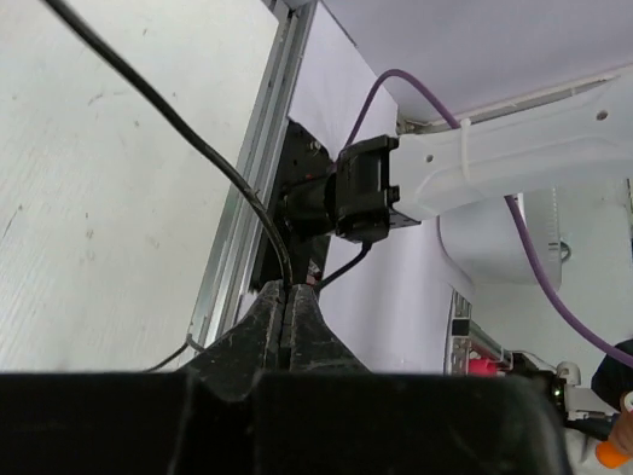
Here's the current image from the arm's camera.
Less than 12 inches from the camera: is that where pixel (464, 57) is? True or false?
False.
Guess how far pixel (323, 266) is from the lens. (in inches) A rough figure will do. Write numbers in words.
Twenty-two inches.
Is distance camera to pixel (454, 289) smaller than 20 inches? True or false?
False.
